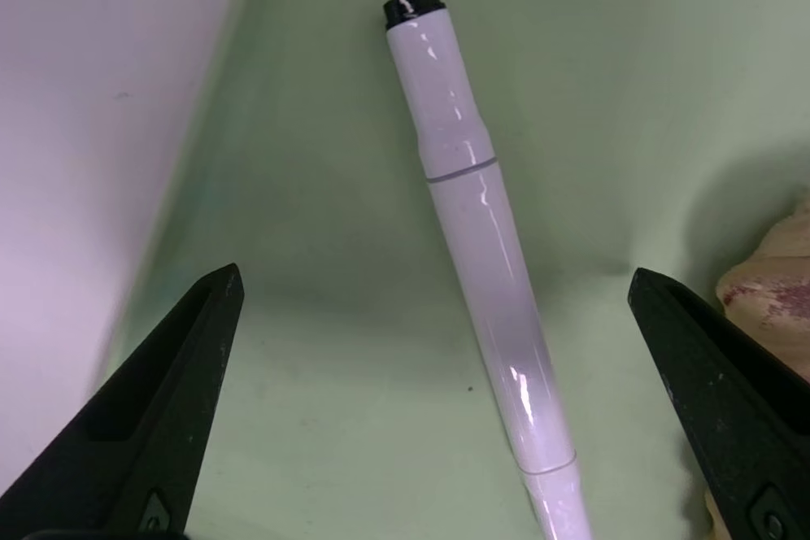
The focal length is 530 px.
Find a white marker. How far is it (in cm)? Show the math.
Location: (484, 276)
Edge pixels: (461, 288), (527, 269)
Size in pixels = sqrt((527 - 461)**2 + (288 - 269)**2) = 69 px
Physical size ~ 1.6 cm
Depth = focal length * physical size / size in pixels = 530 * 1.6 / 69 = 12.3 cm
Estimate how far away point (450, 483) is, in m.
0.155
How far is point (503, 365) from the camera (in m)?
0.131
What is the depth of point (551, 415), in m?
0.133
